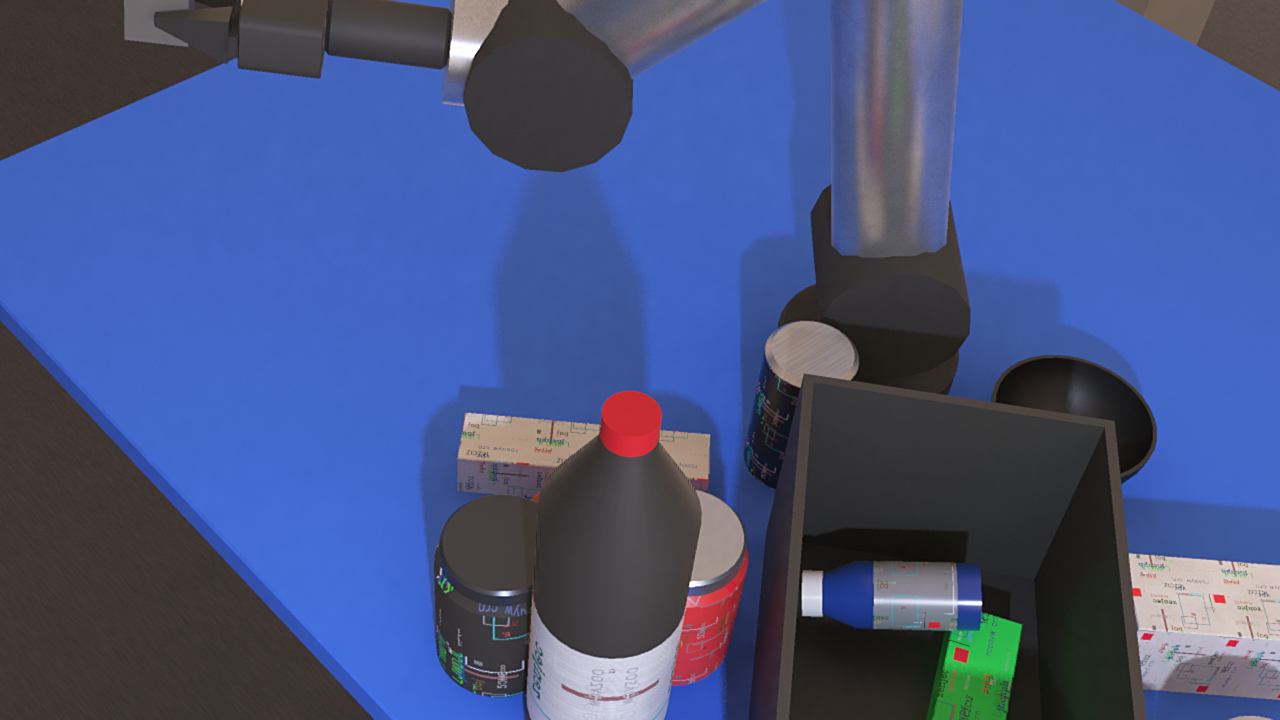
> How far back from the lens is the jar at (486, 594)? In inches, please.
36.2
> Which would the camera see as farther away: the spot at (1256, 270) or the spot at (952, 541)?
spot at (1256, 270)
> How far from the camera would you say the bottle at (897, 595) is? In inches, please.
39.3
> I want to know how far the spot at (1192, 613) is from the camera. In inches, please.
39.7
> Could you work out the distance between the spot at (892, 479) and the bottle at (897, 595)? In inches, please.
3.4
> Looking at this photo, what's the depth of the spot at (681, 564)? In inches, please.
32.0
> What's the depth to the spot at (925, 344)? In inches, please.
44.5
